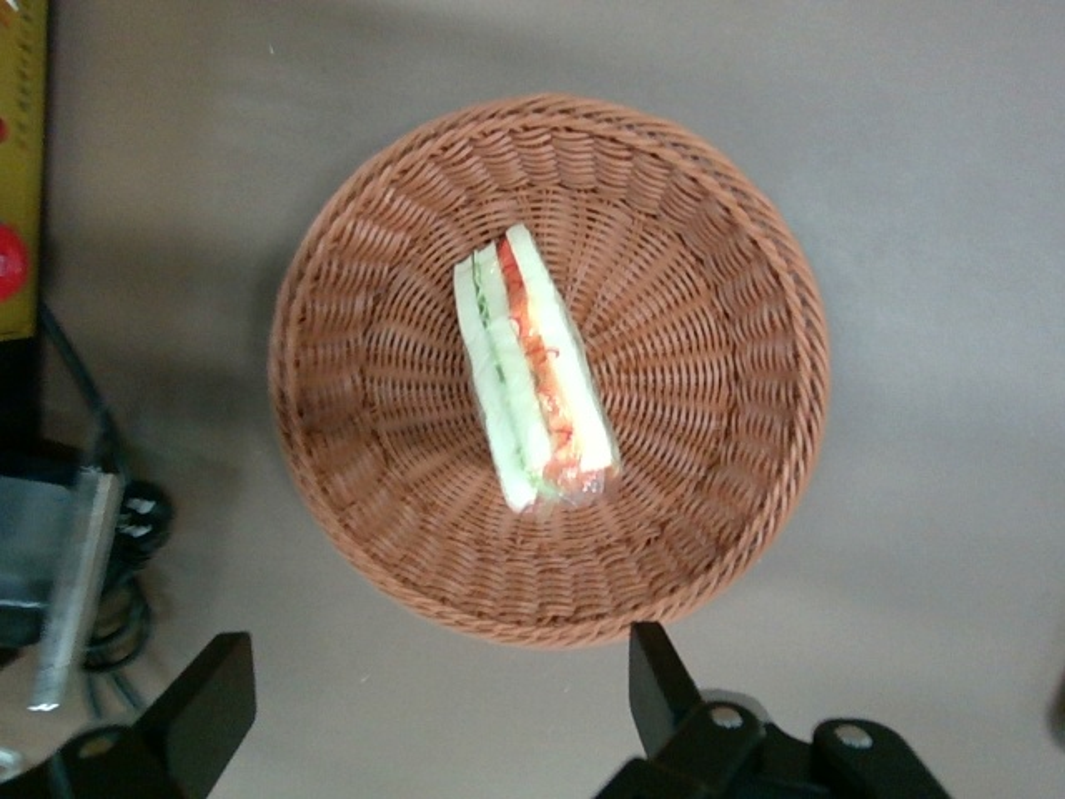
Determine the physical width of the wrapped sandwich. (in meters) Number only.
0.053
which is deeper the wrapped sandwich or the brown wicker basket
brown wicker basket
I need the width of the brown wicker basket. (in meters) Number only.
0.289
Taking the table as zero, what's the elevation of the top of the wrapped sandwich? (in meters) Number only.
0.129
